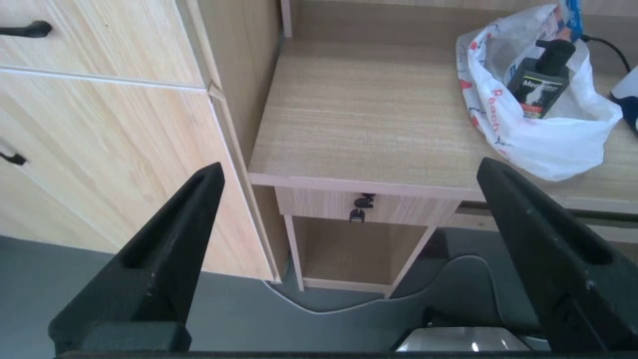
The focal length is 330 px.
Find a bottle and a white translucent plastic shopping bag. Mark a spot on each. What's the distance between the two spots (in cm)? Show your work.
Bottle: at (539, 83), depth ≈ 44.6 cm
White translucent plastic shopping bag: at (552, 145), depth ≈ 41.2 cm
Gap across the image ≈ 8.9 cm
Depth gap = 44.6 − 41.2 = 3.4 cm
Distance = √(gap across the image² + depth gap²) = √(8.9² + 3.4²) = 9.5 cm
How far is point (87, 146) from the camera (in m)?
0.523
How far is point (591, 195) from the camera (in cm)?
45.2
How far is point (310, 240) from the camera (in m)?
1.025
